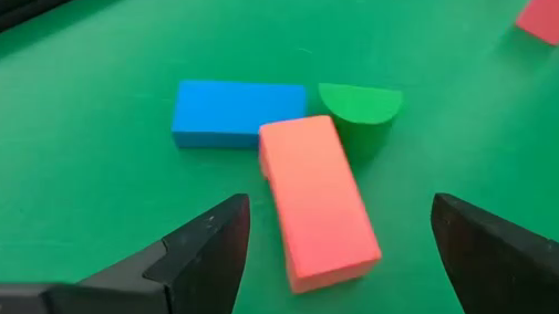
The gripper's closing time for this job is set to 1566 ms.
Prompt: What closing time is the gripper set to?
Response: 1566 ms

Prompt: what is distance of the spot at pixel (146, 124) to the camera
[m]
Response: In this image, the depth of the spot at pixel (146, 124) is roughly 0.180 m.

Prompt: in the picture how much farther away the spot at pixel (279, 131) is than the spot at pixel (296, 282)
[m]
Response: Along the viewing axis, the spot at pixel (279, 131) lies beyond the spot at pixel (296, 282) by 0.021 m.

Prompt: please estimate depth for the green half-round at pixel (361, 107)
[m]
Response: The green half-round at pixel (361, 107) is at a depth of 0.152 m.

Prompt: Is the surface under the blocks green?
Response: Yes, it is green.

Prompt: Please tell me whether the pink bar at pixel (317, 199) or the blue bar at pixel (235, 113) is farther from the camera.
Response: Ranking the pink bar at pixel (317, 199) and the blue bar at pixel (235, 113) by depth, the farther comes out as the blue bar.

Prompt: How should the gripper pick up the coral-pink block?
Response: Turn the fingers to line up with its long sides, then close gently without knocking the neighbouring pieces.

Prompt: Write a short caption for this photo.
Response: Black gripper fingers reach toward a coral-pink block beside a blue block and a green half-round piece.

